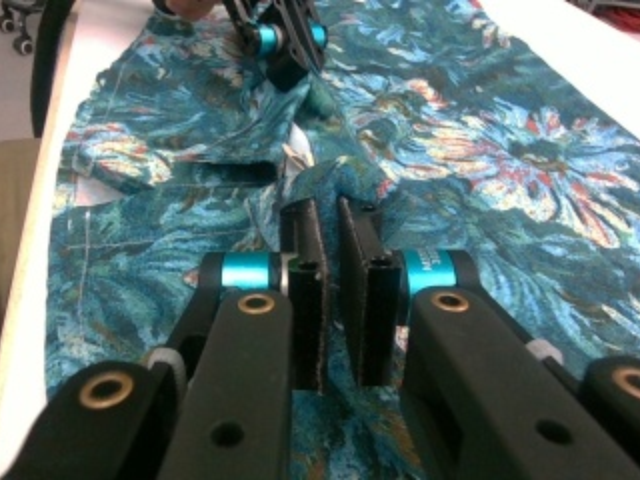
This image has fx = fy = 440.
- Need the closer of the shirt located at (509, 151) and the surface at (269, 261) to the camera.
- Comparing how far the shirt located at (509, 151) and the surface at (269, 261) are from the camera, the nearer is the surface at (269, 261).
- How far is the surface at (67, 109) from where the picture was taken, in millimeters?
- The camera is separated from the surface at (67, 109) by 220 mm.
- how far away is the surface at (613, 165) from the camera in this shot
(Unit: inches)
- The surface at (613, 165) sits 10.8 in from the camera.
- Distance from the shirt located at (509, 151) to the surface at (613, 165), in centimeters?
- Between the surface at (613, 165) and the shirt located at (509, 151), the distance is 6.4 cm.
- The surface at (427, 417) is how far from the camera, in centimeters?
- The estimated depth of the surface at (427, 417) from the camera is 7.5 cm.
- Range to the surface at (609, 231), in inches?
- The depth of the surface at (609, 231) is 8.8 in.
